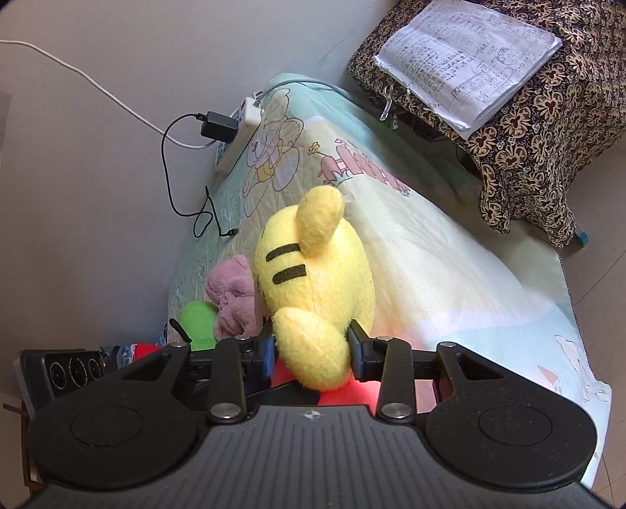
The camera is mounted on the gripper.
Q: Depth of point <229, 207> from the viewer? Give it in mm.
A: 535 mm
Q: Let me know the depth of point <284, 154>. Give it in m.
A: 0.389 m
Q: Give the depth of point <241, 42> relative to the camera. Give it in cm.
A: 47.0 cm
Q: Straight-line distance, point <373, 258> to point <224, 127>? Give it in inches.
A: 16.7 in
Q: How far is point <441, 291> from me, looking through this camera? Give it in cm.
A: 18.9 cm
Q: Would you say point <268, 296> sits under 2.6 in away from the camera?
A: No
